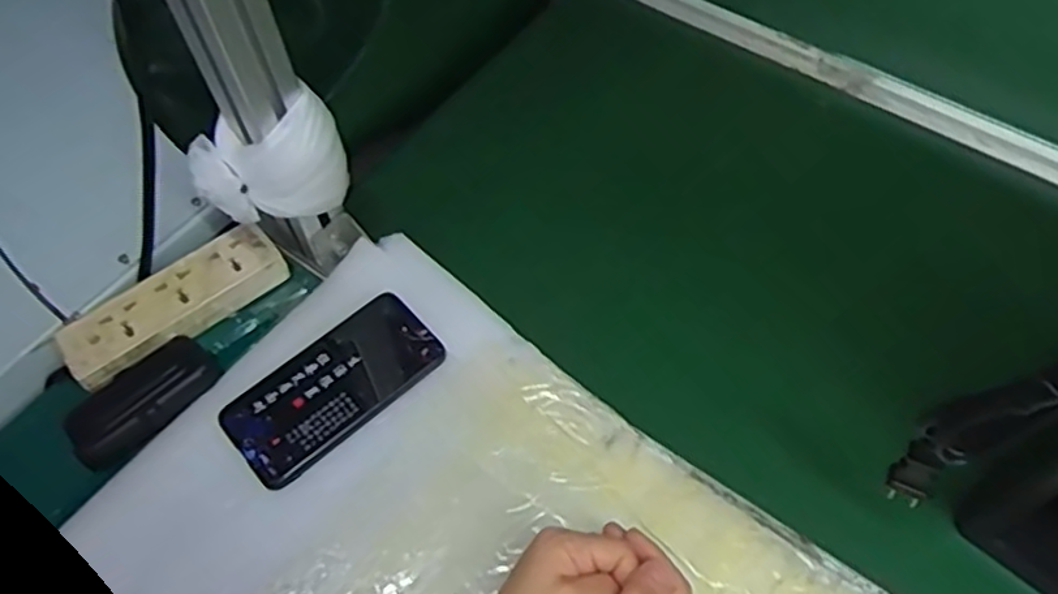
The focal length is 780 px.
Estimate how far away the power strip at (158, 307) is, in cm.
60.5
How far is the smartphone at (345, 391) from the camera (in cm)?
56.8
